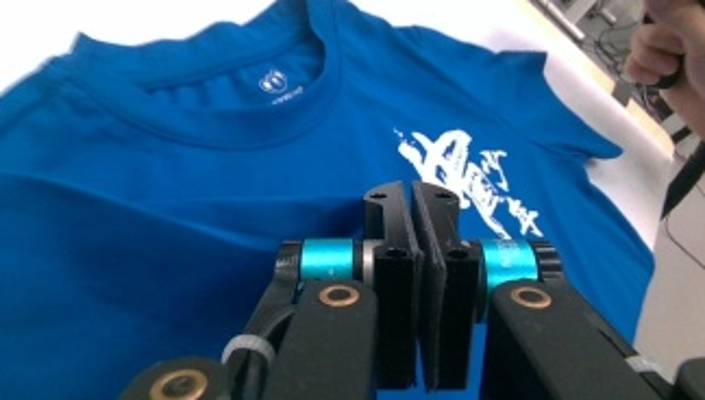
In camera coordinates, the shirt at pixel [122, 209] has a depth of 14.9 centimeters.
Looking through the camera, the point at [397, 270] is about 8.9 centimeters away.
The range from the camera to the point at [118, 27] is 20.8 centimeters.
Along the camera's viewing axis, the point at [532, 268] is 9.0 centimeters out.
